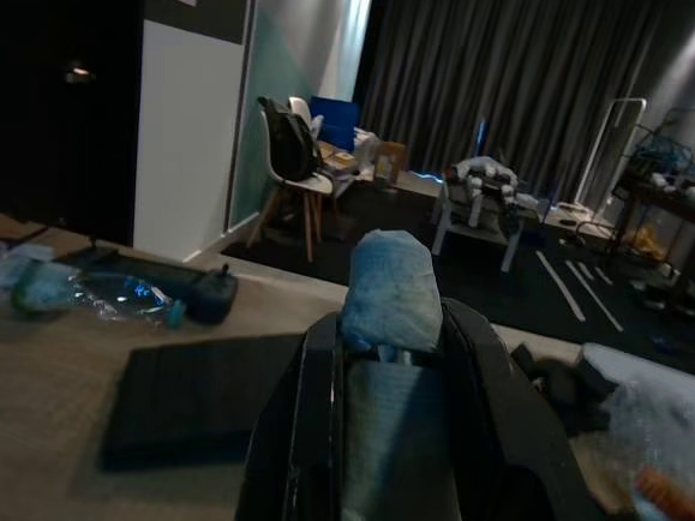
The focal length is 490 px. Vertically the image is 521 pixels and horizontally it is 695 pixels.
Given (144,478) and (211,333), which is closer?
(144,478)

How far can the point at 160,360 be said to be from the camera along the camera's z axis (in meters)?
0.424

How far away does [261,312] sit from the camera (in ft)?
1.912

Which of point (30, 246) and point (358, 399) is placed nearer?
point (358, 399)

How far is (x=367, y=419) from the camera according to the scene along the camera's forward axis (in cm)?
8.4

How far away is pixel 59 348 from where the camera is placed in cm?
44.9

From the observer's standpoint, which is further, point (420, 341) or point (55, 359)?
point (55, 359)

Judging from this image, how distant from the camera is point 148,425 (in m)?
0.347

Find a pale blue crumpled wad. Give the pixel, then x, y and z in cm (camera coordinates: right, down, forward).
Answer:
[387, 293], at (0.8, 0.6, 9.7)

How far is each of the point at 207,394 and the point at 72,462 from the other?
0.097 m

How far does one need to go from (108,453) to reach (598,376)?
1.245 ft

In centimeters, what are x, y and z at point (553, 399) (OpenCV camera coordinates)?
(16.8, 11.3, 39.6)

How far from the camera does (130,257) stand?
1.927ft

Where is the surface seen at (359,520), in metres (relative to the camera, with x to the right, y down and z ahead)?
(0.002, 0.041, 0.077)

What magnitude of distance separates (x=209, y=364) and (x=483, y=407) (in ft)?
1.244

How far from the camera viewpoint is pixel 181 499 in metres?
0.327

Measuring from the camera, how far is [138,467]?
339 millimetres

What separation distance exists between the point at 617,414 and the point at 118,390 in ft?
1.421
